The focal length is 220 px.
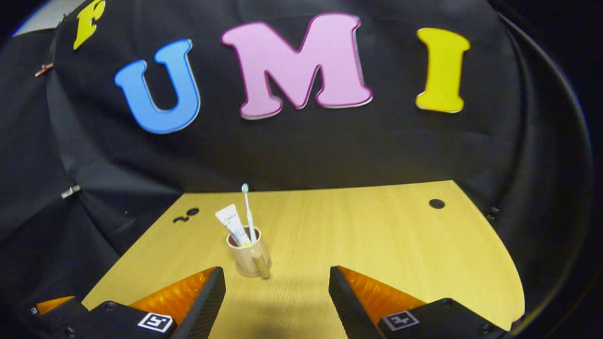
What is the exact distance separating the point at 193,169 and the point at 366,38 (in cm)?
72.4

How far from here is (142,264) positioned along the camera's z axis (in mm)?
472

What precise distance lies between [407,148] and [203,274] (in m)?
0.650

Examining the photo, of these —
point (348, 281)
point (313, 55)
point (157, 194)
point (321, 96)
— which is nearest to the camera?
point (348, 281)

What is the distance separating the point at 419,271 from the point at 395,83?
0.521m

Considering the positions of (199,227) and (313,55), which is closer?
(313,55)

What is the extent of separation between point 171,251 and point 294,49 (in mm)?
748

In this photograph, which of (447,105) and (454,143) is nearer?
(447,105)

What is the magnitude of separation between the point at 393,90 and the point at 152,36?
0.729 m

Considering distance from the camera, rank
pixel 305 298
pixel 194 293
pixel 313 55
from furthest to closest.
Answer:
pixel 313 55 → pixel 305 298 → pixel 194 293

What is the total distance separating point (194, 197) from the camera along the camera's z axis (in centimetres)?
86.1

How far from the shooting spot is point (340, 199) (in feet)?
2.318

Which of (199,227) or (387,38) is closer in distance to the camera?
(387,38)

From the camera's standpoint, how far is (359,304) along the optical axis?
94 millimetres

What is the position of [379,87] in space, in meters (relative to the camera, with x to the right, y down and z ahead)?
(0.210, -0.243, 0.501)

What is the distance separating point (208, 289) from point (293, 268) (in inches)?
15.84

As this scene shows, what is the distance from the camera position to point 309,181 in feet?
2.315

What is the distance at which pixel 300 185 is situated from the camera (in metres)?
0.732

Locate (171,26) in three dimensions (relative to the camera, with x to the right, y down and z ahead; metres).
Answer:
(-0.354, -0.480, 0.398)

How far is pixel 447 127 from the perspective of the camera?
0.548 meters

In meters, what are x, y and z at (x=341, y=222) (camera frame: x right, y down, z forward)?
(0.118, 0.171, 0.595)

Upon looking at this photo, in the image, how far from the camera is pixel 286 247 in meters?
0.531

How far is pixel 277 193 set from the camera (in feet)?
2.629
